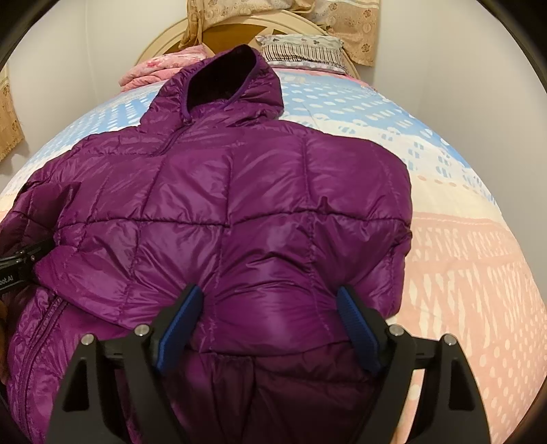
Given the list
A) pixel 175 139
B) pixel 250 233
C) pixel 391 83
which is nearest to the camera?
pixel 250 233

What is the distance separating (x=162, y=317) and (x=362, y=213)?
0.11m

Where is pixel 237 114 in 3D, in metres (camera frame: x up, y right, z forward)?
(0.150, -0.038, 0.234)

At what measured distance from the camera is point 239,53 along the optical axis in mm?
260

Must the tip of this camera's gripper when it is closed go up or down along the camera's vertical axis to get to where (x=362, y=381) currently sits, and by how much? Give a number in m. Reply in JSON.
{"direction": "down", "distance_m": 0.031}

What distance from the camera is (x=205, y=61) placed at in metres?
0.26

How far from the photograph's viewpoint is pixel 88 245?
0.10 meters

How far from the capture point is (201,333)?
0.09m

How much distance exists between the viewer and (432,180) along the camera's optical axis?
211 mm

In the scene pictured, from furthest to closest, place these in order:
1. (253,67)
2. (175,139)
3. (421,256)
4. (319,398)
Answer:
(253,67) > (175,139) > (421,256) > (319,398)

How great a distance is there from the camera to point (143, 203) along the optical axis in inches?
4.77

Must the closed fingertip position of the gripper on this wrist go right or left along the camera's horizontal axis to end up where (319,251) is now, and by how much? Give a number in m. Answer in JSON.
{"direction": "right", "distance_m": 0.025}

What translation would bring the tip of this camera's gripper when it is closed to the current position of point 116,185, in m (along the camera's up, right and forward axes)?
(0.076, -0.129, 0.012)

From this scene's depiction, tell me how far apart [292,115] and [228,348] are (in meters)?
0.35

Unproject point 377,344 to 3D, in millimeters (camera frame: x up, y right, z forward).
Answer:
(-40, 40, 60)

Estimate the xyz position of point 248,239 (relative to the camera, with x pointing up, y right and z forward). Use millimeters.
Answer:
(-3, -10, 106)

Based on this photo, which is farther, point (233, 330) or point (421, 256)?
point (421, 256)

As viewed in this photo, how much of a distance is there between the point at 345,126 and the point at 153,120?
0.987 ft

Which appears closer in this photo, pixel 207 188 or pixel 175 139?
pixel 207 188

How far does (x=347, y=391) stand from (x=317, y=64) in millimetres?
1420

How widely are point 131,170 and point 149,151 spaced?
0.04 metres

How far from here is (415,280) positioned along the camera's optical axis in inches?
4.81

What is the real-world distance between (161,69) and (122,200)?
126.4 centimetres

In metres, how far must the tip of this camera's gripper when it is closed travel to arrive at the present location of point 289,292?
0.04

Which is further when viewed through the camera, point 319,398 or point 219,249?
point 219,249

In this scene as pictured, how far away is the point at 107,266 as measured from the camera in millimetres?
97

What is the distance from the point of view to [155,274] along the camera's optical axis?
101 mm
